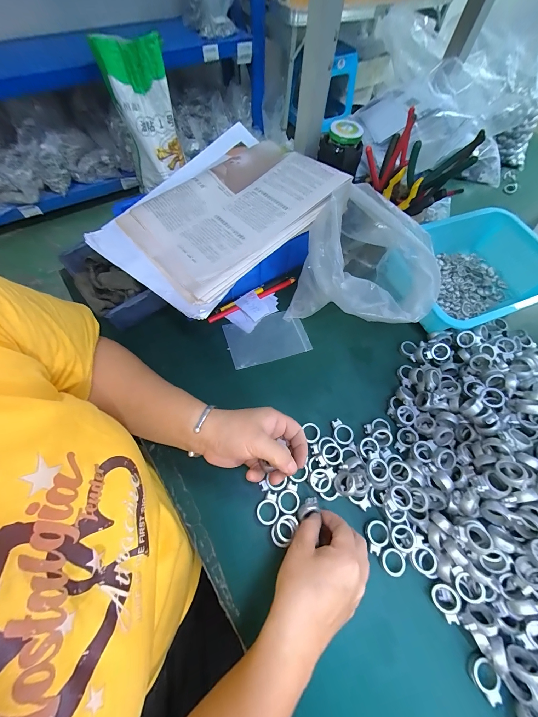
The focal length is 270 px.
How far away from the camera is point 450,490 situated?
1.020 feet

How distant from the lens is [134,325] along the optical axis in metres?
0.428

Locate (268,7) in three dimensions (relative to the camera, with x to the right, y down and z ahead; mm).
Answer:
(-3, -1516, 1155)

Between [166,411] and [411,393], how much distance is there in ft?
1.069

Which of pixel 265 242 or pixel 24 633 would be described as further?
pixel 265 242

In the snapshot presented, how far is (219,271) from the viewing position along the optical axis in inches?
13.28

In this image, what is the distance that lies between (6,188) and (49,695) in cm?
234.1

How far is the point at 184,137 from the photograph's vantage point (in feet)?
6.062

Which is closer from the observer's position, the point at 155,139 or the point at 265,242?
the point at 265,242

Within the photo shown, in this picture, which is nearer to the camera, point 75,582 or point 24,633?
point 24,633

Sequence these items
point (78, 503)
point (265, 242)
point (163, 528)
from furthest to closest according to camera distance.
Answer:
point (265, 242), point (163, 528), point (78, 503)

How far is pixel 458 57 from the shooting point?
0.448 meters

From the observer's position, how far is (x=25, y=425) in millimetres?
166

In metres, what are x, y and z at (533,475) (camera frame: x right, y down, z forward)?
(0.282, 0.125, 0.285)

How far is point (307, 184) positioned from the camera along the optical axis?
383 millimetres

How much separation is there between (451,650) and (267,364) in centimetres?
37.2

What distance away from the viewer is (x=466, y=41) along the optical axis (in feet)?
1.414

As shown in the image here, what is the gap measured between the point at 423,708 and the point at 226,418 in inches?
13.27

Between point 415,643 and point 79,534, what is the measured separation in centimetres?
34.9

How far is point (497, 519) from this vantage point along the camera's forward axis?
30.0 centimetres

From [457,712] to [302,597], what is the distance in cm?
21.0

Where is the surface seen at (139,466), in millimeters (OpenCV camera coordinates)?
(-117, 98, 248)

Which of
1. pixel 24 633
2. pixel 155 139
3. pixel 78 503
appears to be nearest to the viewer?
pixel 24 633
